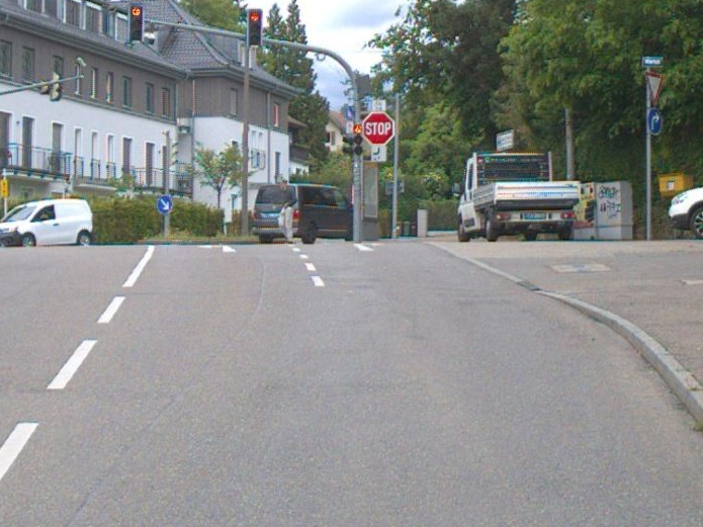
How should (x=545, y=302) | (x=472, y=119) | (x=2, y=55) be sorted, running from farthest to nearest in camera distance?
(x=2, y=55) → (x=472, y=119) → (x=545, y=302)

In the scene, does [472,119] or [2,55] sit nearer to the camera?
[472,119]

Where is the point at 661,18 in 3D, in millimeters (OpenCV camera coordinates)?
(7410, -5596, 38903)

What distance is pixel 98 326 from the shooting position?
15697 millimetres

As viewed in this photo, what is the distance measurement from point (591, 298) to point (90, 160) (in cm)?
6265

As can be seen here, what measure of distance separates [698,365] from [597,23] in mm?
27386

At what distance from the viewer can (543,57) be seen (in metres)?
40.6

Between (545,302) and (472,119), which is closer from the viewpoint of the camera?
(545,302)

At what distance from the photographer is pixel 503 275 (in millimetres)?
22858

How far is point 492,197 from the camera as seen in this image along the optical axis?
39.7 metres

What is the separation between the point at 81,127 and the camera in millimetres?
78313

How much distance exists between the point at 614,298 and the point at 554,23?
2142 centimetres

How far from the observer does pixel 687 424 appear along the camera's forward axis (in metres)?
10.1

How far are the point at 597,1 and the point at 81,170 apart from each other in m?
43.6

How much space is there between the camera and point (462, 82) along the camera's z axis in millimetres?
56455

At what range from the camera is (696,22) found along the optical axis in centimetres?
3752

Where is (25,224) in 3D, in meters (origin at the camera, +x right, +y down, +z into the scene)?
(-11.37, -1.33, 56.90)

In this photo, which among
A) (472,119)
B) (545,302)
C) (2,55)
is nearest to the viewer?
(545,302)

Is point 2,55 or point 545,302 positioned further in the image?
point 2,55

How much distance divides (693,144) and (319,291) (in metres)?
22.0

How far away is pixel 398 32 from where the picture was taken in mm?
55604

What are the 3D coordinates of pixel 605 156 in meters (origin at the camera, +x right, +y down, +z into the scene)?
(6.59, -2.67, 42.44)

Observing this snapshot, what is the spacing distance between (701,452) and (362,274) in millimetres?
14181
